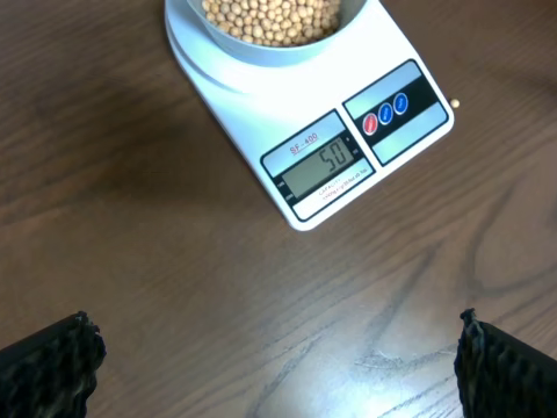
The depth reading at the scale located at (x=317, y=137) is 27 cm.
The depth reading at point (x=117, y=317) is 26 cm.
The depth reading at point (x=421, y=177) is 29 cm.
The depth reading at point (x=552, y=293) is 29 cm.
